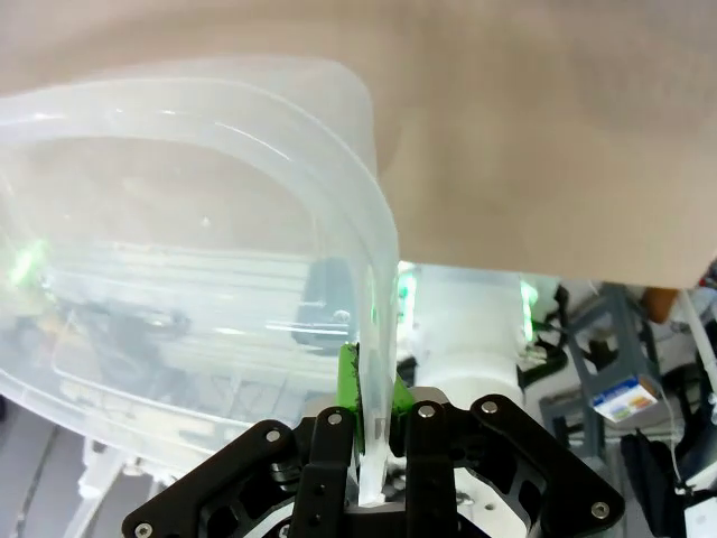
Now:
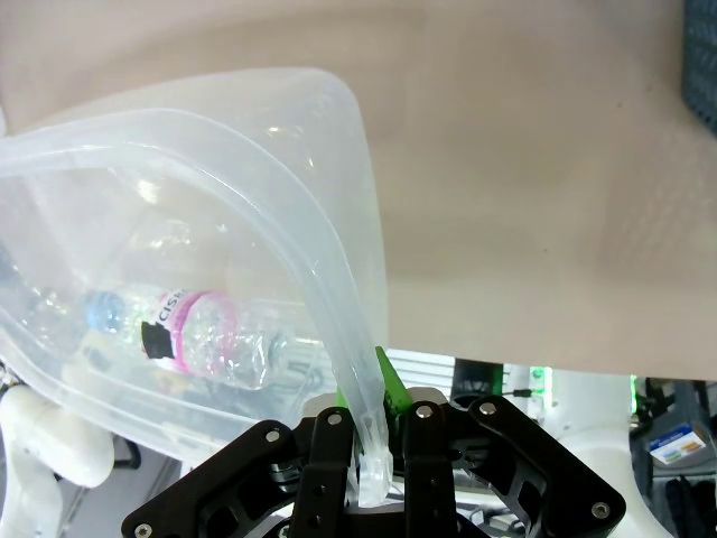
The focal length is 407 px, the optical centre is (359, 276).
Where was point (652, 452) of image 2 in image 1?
[597, 408]
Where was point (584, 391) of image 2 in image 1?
[451, 308]
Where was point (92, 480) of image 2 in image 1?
out of view
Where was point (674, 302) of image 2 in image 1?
[519, 142]
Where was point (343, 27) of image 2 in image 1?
out of view
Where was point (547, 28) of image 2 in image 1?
out of view
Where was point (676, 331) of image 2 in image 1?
[538, 194]
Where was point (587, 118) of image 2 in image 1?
out of view
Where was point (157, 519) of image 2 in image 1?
on the gripper
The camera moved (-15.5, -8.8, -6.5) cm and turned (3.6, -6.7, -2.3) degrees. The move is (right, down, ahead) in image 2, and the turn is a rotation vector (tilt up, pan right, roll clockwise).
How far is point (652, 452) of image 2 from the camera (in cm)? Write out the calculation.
In image 1: (597, 408)
Lens distortion: too large to triangulate
Estimated depth ≈ 116.3 cm
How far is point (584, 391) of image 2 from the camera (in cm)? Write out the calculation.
In image 1: (451, 308)
Lens distortion: too large to triangulate
Estimated depth ≈ 46.6 cm
